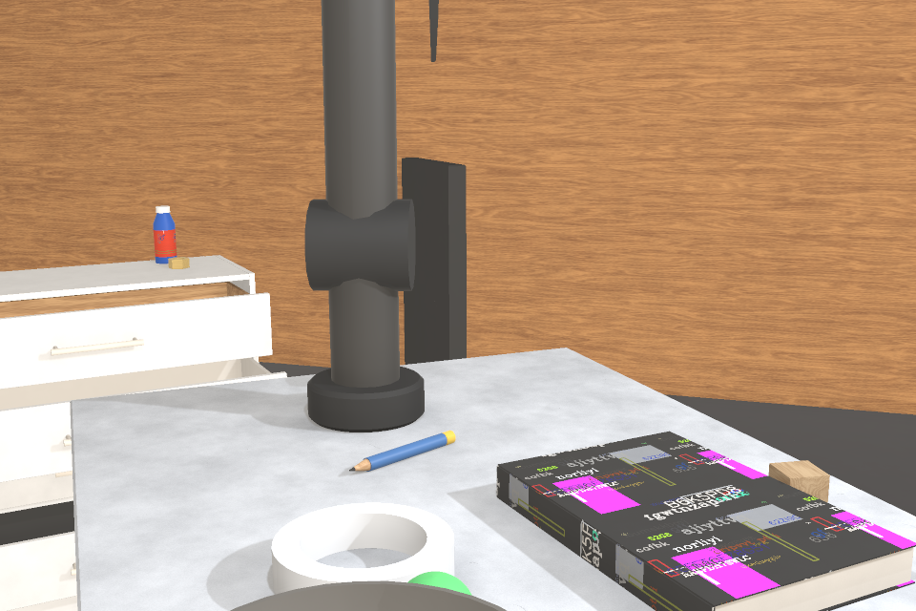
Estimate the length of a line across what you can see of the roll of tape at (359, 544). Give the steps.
True span ~ 10.7 cm
Edge pixels: (272, 552), (453, 536)
Span in the image = sqrt((453 - 272)**2 + (552 - 536)**2) = 182 px
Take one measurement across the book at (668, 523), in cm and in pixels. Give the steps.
True span ~ 23.7 cm
Edge pixels: (527, 459), (848, 605)
Span in the image = sqrt((848 - 527)**2 + (605 - 459)**2) = 353 px
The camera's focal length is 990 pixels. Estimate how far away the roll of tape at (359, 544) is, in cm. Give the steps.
Depth = focal length * true span / span in the image = 990 * 10.7 / 182 = 58.2 cm
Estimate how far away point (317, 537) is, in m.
0.613
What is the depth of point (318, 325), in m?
3.971
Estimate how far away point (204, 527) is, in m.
0.664
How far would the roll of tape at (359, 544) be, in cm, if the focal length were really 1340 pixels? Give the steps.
Depth = focal length * true span / span in the image = 1340 * 10.7 / 182 = 78.8 cm
